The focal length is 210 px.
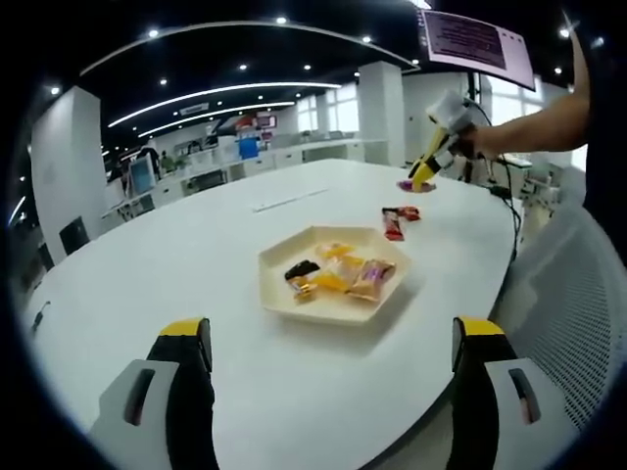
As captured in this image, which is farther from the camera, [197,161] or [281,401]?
[197,161]

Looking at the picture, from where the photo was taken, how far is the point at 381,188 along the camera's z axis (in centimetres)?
67.7

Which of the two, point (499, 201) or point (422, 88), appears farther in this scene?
point (422, 88)

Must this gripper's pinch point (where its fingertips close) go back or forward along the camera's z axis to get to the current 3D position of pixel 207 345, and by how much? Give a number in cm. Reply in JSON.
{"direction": "back", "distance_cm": 4.2}

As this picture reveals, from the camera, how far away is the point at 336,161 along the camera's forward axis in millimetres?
1280

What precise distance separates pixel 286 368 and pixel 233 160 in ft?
8.602

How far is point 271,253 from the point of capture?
0.319 m

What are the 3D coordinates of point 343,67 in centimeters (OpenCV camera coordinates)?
(44.6, -422.3, 394.6)

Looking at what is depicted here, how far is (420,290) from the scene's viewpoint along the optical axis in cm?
25.4

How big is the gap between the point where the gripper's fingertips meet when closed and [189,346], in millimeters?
81

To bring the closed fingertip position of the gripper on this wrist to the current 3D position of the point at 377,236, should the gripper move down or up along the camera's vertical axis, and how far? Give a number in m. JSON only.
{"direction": "up", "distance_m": 0.047}

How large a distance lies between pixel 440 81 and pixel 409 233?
17.256ft

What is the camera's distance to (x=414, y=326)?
205mm

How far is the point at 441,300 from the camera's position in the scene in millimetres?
232

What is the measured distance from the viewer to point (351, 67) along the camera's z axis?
12.877ft

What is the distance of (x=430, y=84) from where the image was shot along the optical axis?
138.41 inches

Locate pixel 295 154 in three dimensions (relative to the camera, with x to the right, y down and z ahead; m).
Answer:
(-0.409, -1.083, 2.632)

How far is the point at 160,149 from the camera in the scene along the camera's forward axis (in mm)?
4709

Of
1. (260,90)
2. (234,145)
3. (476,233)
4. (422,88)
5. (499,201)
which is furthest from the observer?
(260,90)

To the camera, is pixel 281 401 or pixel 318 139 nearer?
pixel 281 401

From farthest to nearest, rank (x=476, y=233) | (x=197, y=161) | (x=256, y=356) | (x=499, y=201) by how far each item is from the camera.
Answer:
(x=197, y=161) > (x=499, y=201) > (x=476, y=233) > (x=256, y=356)

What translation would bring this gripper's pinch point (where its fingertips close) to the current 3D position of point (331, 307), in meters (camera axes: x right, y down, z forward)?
(0.010, 0.039, 0.117)

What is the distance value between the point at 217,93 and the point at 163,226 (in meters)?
5.845

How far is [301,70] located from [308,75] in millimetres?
363

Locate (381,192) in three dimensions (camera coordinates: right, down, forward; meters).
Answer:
(0.179, -0.135, 0.637)

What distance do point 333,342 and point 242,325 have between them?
0.114 m

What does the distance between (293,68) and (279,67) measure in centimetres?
35.9
